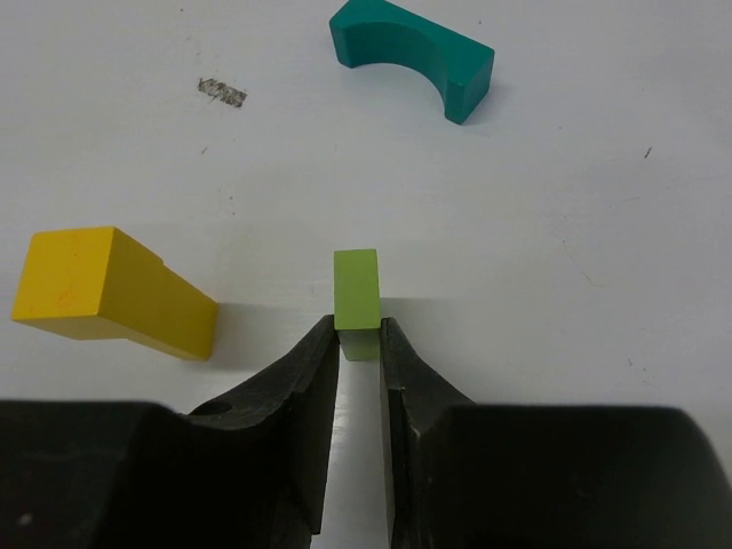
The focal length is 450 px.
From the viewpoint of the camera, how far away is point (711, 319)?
0.539 feet

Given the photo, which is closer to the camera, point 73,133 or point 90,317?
point 90,317

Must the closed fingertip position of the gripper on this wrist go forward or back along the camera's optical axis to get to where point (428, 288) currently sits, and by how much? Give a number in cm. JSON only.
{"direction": "forward", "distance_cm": 3.2}

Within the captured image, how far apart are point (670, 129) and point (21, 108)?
1.076 ft

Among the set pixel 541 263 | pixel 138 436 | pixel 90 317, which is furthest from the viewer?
pixel 541 263

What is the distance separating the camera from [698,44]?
0.21 m

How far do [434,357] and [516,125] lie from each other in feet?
0.37

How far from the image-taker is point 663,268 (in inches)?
6.82

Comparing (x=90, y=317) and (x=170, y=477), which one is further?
(x=90, y=317)

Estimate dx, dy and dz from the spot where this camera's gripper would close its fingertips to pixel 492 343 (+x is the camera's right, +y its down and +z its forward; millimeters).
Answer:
(50, 8, 21)

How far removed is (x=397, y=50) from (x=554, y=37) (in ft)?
0.26

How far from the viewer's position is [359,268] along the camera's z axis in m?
0.13

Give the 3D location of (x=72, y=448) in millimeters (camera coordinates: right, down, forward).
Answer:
(-22, 13, 32)

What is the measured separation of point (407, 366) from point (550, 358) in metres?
0.09

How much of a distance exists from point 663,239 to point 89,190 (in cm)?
25.9

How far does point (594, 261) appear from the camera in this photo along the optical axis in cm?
17.7

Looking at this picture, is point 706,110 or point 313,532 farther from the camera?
point 706,110

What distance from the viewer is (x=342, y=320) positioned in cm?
12.2

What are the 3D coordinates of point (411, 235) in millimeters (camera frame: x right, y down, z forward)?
(15, -15, 190)

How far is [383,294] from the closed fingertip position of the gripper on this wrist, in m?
0.04

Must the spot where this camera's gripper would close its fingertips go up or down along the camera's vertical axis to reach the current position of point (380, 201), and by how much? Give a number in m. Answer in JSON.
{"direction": "up", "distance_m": 0.049}

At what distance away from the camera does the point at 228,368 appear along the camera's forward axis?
17.8 centimetres

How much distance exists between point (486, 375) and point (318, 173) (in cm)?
11.5

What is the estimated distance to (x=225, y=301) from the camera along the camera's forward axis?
0.618 feet

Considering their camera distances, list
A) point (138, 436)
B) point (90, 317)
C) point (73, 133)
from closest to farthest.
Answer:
point (138, 436) → point (90, 317) → point (73, 133)

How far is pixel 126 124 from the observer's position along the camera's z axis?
0.23 meters

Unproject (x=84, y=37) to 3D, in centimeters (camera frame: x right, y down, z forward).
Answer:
(-17.0, -13.6, 25.8)
